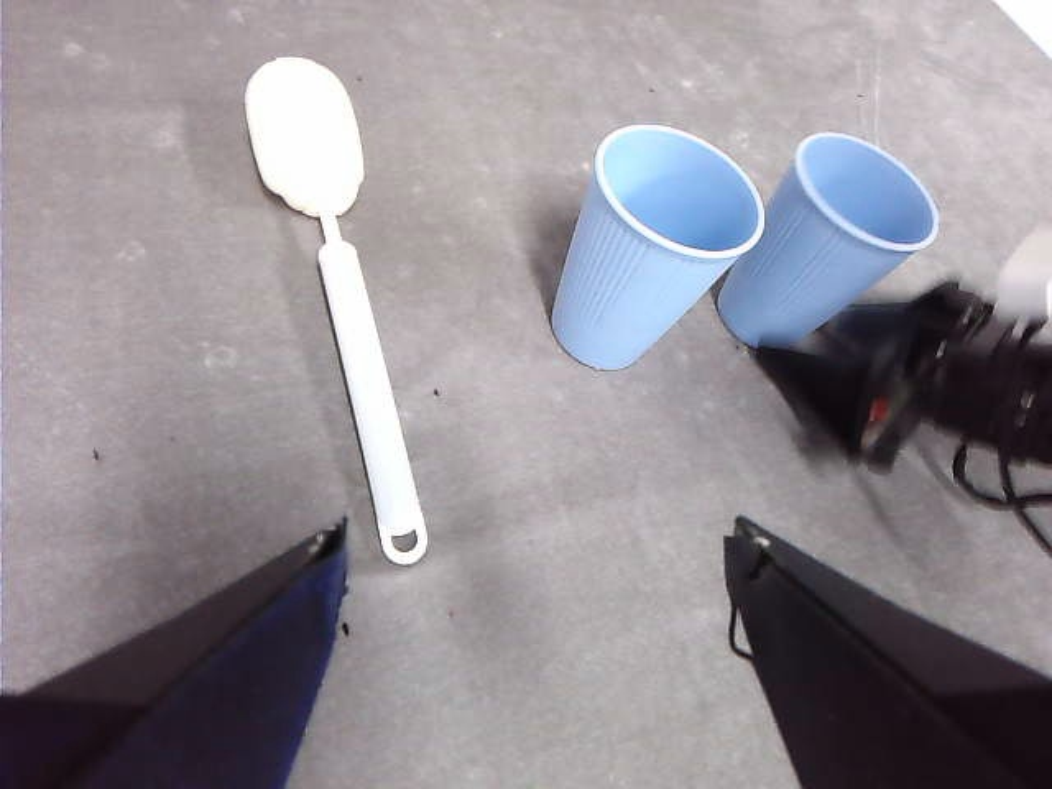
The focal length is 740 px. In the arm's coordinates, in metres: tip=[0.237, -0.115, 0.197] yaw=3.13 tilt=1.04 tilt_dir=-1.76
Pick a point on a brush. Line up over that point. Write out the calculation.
Brush: pixel (354, 352)
Where the gripper would land: (393, 767)
Gap right in the image ≈ -0.041 m
Gap up in the image ≈ 0.168 m
Image right, in the arm's axes = (cos(yaw), sin(yaw)) = (cos(3.13), sin(3.13)) = (-1.000, 0.012)
Image up, in the arm's axes = (-sin(yaw), cos(yaw)) = (-0.012, -1.000)
Move = gap right × image right + gap up × image up = -0.041 × (-1.000, 0.012) + 0.168 × (-0.012, -1.000) = (0.039, -0.168) m
Goal = tip + move = (0.237, -0.115) + (0.039, -0.168) = (0.276, -0.283) m
Length of the move = √(0.039² + (-0.168)²) = 0.172 m
Lined up already (within 0.02 m)? 0.172 ≥ 0.02, so no
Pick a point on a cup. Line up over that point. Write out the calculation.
Cup: pixel (825, 239)
Where the gripper would land: (393, 767)
Gap right in the image ≈ 0.172 m
Gap up in the image ≈ 0.226 m
Image right, in the arm's axes = (cos(yaw), sin(yaw)) = (cos(3.13), sin(3.13)) = (-1.000, 0.012)
Image up, in the arm's axes = (-sin(yaw), cos(yaw)) = (-0.012, -1.000)
Move = gap right × image right + gap up × image up = 0.172 × (-1.000, 0.012) + 0.226 × (-0.012, -1.000) = (-0.175, -0.224) m
Goal = tip + move = (0.237, -0.115) + (-0.175, -0.224) = (0.062, -0.339) m
Length of the move = √((-0.175)² + (-0.224)²) = 0.284 m
Lined up already (within 0.02 m)? 0.284 ≥ 0.02, so no
